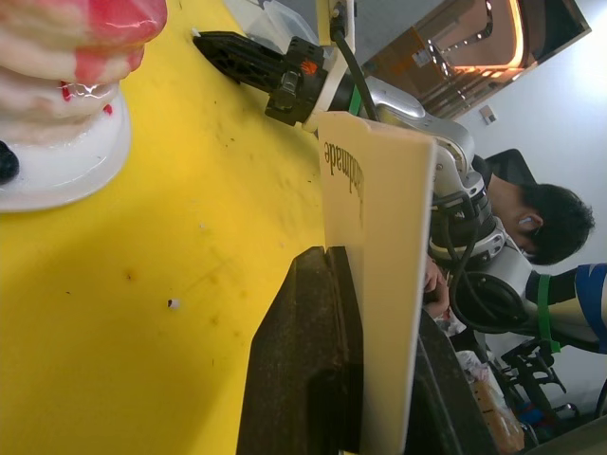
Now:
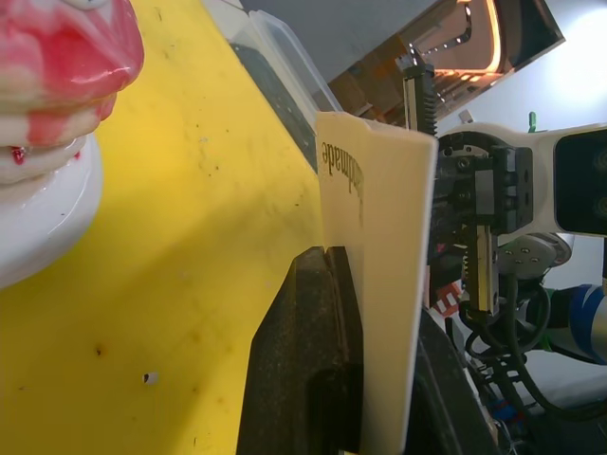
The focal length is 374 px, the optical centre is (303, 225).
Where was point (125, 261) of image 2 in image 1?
[151, 206]
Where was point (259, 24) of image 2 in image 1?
[273, 15]
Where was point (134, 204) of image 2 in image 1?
[158, 161]
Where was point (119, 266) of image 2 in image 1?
[145, 210]
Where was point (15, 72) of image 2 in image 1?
[67, 9]
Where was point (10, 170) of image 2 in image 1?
[59, 105]
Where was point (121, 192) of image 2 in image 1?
[148, 150]
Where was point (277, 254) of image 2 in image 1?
[290, 221]
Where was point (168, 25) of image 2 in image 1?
[188, 12]
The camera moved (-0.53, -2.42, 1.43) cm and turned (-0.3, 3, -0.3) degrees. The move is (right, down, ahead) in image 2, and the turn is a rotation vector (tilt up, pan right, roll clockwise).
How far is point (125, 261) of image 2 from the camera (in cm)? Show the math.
Match in image 1: (151, 206)
Lens distortion: small
With the camera's turn undone = (151, 206) rotated by (0.3, -3, 0.3) degrees = (128, 203)
Shift in y = 203 - 261 = -58 px
Pixels from centre = 203 - 225 = -22 px
Depth = (focal length · move down - pixels from centre · move ahead) / shift = (374 · (-2.42) - (-22) · 1.43) / (-58) = (-905.08 - (-31.46)) / (-58) = -873.62 / (-58) = 15.1 cm
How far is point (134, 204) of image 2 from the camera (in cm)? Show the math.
Match in image 1: (158, 161)
Lens distortion: small
With the camera's turn undone = (158, 161) rotated by (0.3, -3, 0.3) degrees = (135, 157)
Shift in y = 157 - 204 = -47 px
Pixels from centre = 157 - 225 = -68 px
Depth = (focal length · move down - pixels from centre · move ahead) / shift = (374 · (-2.42) - (-68) · 1.43) / (-47) = (-905.08 - (-97.24)) / (-47) = -807.84 / (-47) = 17.2 cm
